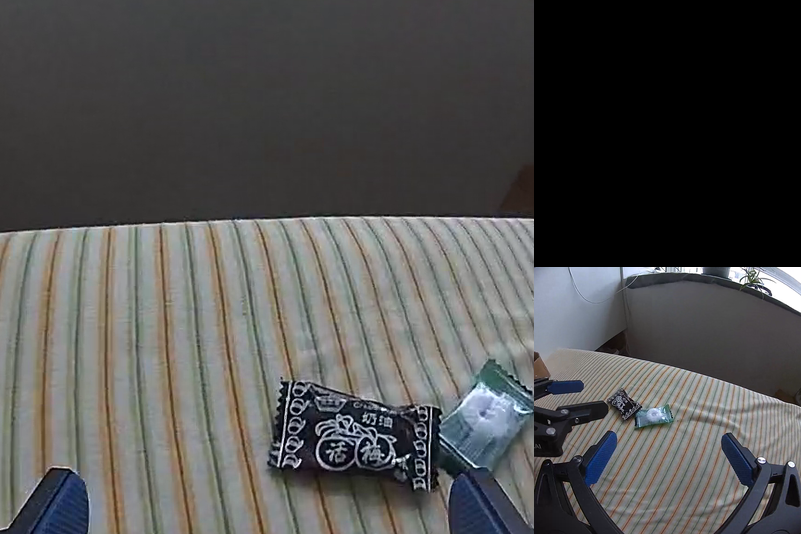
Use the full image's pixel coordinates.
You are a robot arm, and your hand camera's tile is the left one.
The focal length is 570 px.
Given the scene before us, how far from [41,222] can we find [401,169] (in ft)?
1.557

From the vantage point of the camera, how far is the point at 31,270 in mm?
179

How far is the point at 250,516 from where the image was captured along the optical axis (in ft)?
0.453

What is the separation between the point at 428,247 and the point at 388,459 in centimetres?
10.2

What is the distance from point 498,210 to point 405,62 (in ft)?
1.151

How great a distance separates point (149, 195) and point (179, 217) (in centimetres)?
5.3

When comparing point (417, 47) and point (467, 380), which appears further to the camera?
point (417, 47)

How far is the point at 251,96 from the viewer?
0.621m

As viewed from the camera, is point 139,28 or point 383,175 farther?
point 383,175

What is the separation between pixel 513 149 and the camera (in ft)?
2.508

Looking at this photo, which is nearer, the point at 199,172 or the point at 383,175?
the point at 199,172

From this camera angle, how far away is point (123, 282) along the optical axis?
0.183 m

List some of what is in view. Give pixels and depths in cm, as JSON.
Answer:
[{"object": "pale wall", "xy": [186, 32], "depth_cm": 54.8}]

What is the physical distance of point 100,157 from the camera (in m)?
0.634

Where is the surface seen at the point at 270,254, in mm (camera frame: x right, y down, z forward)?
(1, -5, 206)

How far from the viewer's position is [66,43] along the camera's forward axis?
0.525m

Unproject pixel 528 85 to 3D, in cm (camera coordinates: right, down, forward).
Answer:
(34.6, -25.1, 68.2)

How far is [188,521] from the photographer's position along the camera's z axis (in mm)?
134
